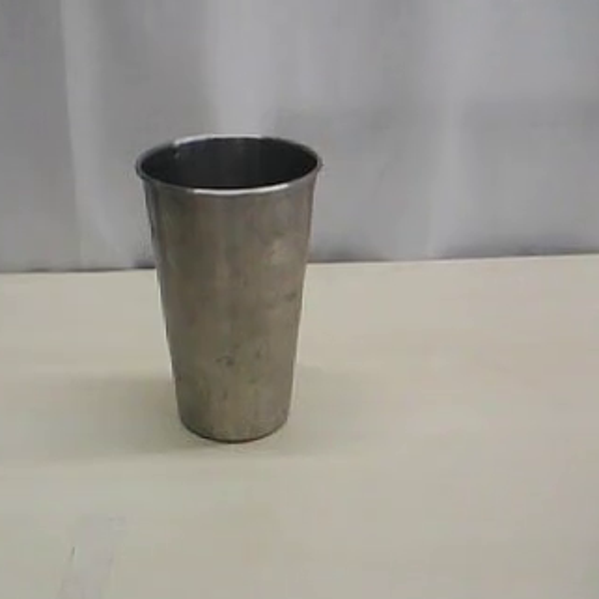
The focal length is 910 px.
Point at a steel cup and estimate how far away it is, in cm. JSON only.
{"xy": [228, 280], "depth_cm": 42.6}
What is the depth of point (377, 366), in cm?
54.9
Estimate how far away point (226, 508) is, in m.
0.44
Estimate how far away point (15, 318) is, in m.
0.62
